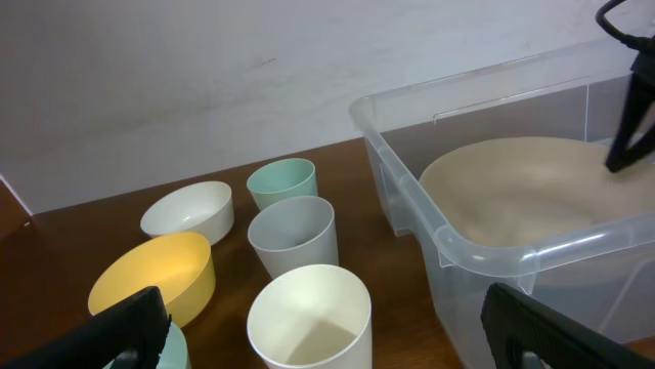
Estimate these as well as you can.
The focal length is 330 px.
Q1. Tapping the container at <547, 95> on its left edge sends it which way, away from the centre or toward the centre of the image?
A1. away from the centre

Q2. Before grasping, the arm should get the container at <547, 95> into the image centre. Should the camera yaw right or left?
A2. right

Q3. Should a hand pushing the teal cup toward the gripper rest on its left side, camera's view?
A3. yes

